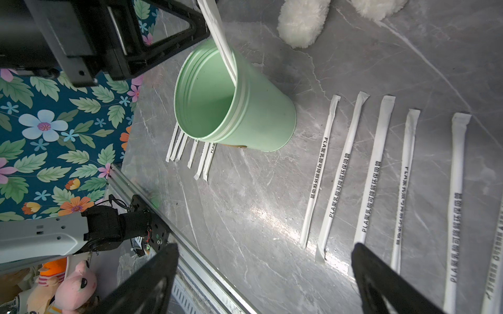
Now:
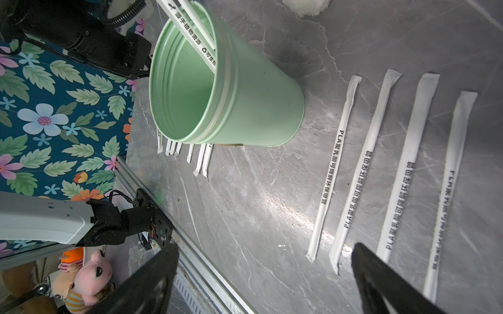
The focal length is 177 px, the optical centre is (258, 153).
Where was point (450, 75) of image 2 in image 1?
[402, 97]
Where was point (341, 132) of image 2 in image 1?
[325, 139]
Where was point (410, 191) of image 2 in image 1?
[378, 184]
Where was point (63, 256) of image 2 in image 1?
[43, 269]
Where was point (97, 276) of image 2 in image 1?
[82, 288]
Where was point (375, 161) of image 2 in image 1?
[352, 161]
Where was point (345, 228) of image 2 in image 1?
[330, 217]
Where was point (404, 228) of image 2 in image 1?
[375, 214]
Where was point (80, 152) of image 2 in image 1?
[76, 158]
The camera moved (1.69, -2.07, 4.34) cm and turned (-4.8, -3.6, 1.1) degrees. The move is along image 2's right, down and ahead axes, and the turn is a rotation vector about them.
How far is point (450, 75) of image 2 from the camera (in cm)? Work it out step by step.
Same point in image 1: (402, 97)
Lens distortion: small, but non-square pixels can throw off triangulation
Estimated depth ≈ 16.6 cm
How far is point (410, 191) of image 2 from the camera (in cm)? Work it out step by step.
Same point in image 1: (378, 184)
Lens distortion: small
Corrected for the turn = (378, 184) rotated by (4.8, 3.6, -1.1) degrees = (394, 167)
Parallax in y = 167 − 191 = -24 px
Pixels from centre = 167 − 153 = 14 px
Depth = (focal length × move down − pixels from centre × move ahead) / parallax = (177 × (-2.07) − 14 × 4.34) / (-24) = (-366.39 − 60.76) / (-24) = -427.15 / (-24) = 17.8 cm
